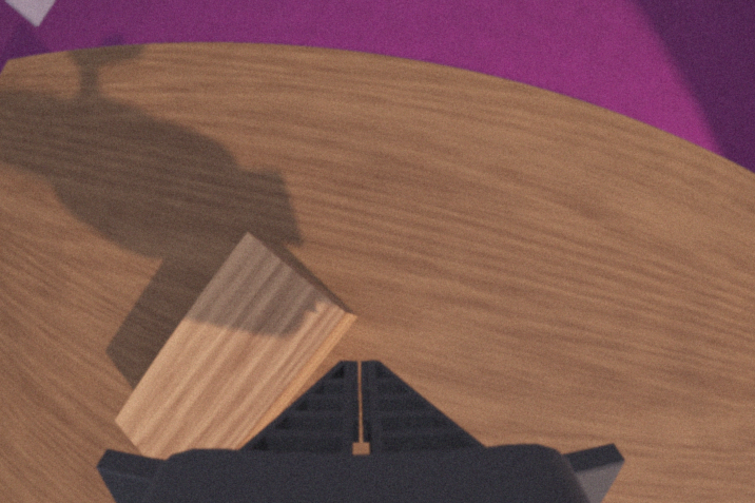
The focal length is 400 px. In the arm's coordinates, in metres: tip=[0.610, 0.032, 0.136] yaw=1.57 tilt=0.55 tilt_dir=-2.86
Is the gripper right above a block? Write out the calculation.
Block: pixel (235, 355)
Spot straight below the gripper: (377, 360)
Offset right in the image ≈ -0.048 m
Offset up in the image ≈ 0.002 m
Image right, in the arm's axes = (cos(yaw), sin(yaw)) = (cos(1.57), sin(1.57)) = (0.001, 1.000)
Image up, in the arm's axes = (-sin(yaw), cos(yaw)) = (-1.000, 0.001)
Move = offset right · image right + offset up · image up = -0.048 · (0.001, 1.000) + 0.002 · (-1.000, 0.001) = (-0.002, -0.048) m
Target = tip + move = (0.610, 0.032) + (-0.002, -0.048) = (0.608, -0.016) m
Length of the move = √((-0.002)² + (-0.048)²) = 0.048 m
Lined up (within 0.02 m)? 0.048 ≥ 0.02, so no
